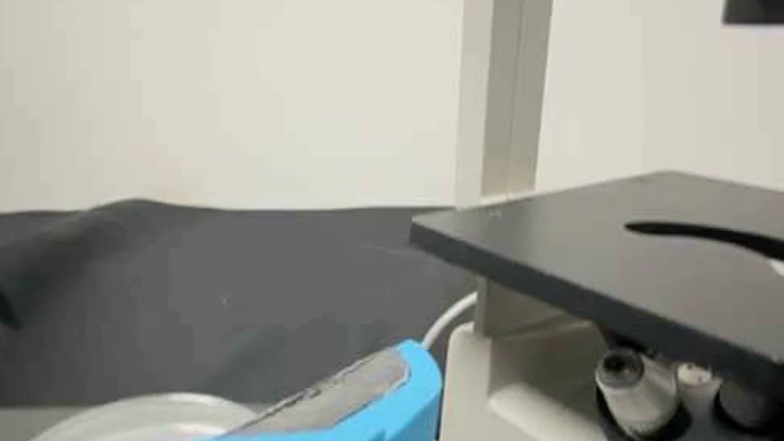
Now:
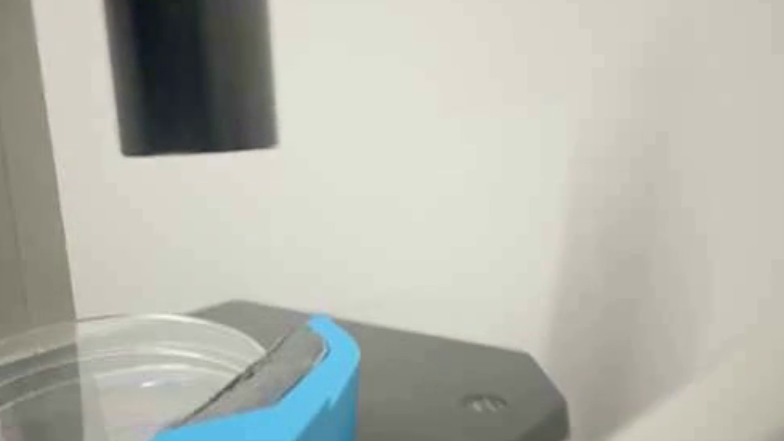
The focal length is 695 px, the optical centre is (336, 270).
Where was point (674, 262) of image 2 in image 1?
out of view
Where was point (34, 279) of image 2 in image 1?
[506, 161]
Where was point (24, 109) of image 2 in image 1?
[529, 17]
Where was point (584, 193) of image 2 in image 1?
out of view
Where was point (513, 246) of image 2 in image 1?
out of view
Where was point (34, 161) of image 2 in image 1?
[526, 61]
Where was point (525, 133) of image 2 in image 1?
out of view
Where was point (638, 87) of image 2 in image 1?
out of view
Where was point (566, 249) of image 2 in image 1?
out of view
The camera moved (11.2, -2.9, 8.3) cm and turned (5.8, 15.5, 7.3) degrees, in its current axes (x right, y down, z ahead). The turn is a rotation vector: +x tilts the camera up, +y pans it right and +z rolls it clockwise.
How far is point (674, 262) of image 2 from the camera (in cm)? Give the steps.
In image 1: out of view, so can't triangulate
Depth by eye: about 35.7 cm
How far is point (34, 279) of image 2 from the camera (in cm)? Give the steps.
In image 1: (506, 161)
Lens distortion: small
With the camera's turn undone = (506, 161) rotated by (-5.8, -15.5, -7.3) degrees = (304, 226)
Parallax in x = 304 - 34 = 270 px
Pixels from centre = 304 - 336 = -32 px
Depth = (focal length * move right - pixels from centre * move ahead) / parallax = (695 * 11.2 - (-32) * 8.3) / 270 = (7784 - (-265.6)) / 270 = 8049.6 / 270 = 29.8 cm
